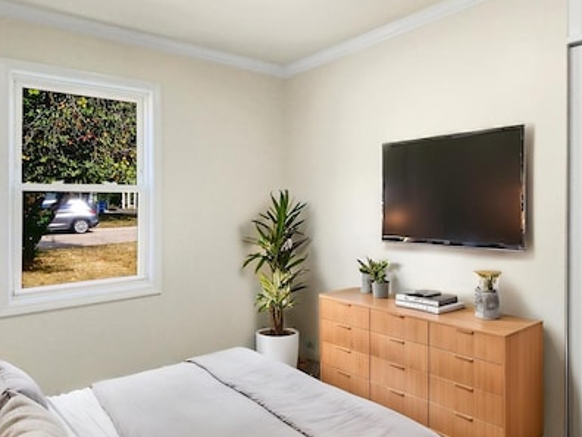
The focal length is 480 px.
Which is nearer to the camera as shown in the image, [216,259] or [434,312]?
[434,312]

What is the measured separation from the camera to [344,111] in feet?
12.5

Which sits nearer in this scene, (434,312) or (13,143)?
(434,312)

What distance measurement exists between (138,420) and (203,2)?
2.42 meters

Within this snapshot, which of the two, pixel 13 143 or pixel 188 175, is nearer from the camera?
pixel 13 143

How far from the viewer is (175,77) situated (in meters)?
3.81

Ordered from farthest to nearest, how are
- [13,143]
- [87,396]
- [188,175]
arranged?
[188,175]
[13,143]
[87,396]

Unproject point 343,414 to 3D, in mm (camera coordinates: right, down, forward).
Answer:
(224, 838, 2002)

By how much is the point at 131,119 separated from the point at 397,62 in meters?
2.04

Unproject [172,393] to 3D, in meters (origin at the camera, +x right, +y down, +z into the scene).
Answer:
(-0.57, 0.84, 2.28)

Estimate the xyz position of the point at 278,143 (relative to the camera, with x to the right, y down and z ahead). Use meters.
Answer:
(-0.11, -0.69, 4.41)

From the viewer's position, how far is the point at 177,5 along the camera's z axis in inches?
121

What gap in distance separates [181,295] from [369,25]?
2467 mm

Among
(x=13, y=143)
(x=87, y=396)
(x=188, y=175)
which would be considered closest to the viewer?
(x=87, y=396)

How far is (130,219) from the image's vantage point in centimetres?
373

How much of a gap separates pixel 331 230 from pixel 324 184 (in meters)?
0.39

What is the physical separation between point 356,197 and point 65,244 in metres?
2.18

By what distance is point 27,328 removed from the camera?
10.4 ft

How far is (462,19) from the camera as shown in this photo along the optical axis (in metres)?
2.94

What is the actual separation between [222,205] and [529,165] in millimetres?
2393

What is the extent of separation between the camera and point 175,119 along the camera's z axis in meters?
3.81

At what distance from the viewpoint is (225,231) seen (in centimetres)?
406

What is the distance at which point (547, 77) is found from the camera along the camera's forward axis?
8.25 feet
